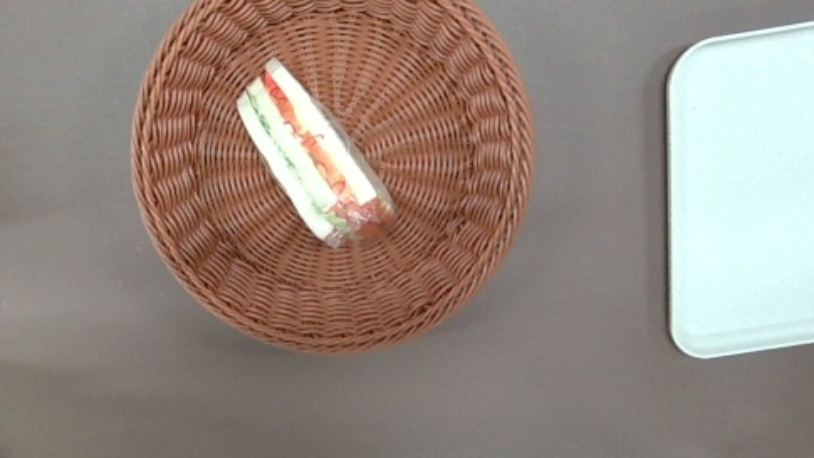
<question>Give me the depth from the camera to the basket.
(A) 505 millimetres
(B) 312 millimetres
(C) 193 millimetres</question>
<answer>(A)</answer>
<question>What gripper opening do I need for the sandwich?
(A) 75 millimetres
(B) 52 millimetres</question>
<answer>(B)</answer>
